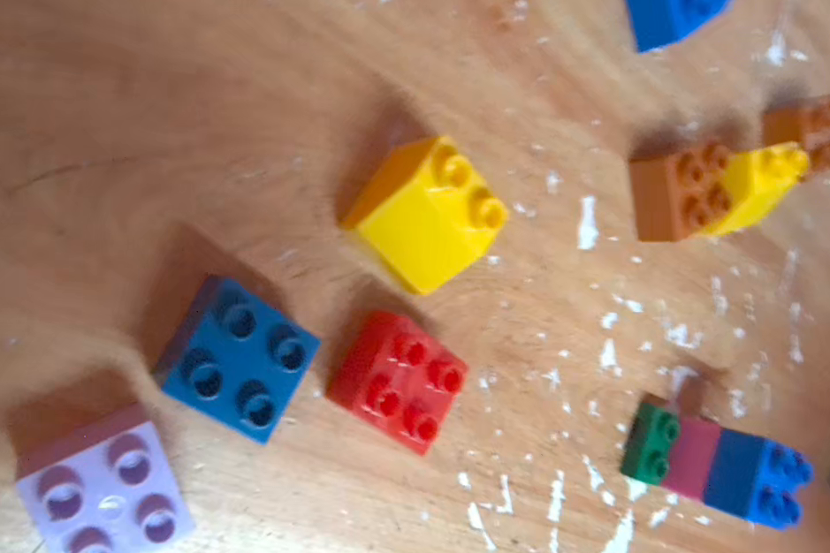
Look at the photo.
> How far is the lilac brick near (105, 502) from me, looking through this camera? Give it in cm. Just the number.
14.1
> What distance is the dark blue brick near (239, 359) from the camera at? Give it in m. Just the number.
0.154
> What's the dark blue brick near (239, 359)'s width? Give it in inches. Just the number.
1.3
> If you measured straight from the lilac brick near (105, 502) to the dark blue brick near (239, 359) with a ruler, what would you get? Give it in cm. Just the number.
4.5
